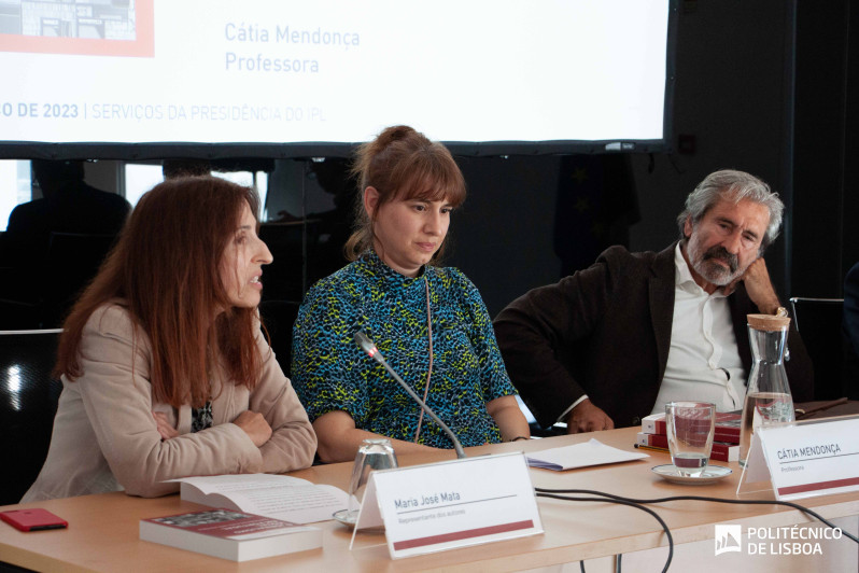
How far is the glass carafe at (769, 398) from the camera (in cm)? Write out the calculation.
Endpoints: (753, 314), (743, 466)
True size ≈ 21.9 cm
Size in pixels = sqrt((753 - 743)^2 + (466 - 314)^2) = 152 px
Focal length ≈ 3100 px
Depth = focal length * true size / size in pixels = 3100 * 21.9 / 152 = 446.6 cm
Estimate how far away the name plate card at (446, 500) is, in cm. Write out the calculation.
Endpoints: (355, 523), (536, 496)
True size ≈ 24.0 cm
Size in pixels = sqrt((536 - 355)^2 + (523 - 496)^2) = 183 px
Depth = focal length * true size / size in pixels = 3100 * 24.0 / 183 = 406.6 cm
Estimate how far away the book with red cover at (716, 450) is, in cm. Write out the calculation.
Endpoints: (636, 441), (738, 454)
True size ≈ 15.3 cm
Size in pixels = sqrt((738 - 636)^2 + (454 - 441)^2) = 103 px
Depth = focal length * true size / size in pixels = 3100 * 15.3 / 103 = 460.5 cm
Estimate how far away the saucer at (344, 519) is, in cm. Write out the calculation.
Endpoints: (332, 518), (357, 518)
True size ≈ 3.3 cm
Size in pixels = 357 - 332 = 25 px
Depth = focal length * true size / size in pixels = 3100 * 3.3 / 25 = 409.2 cm
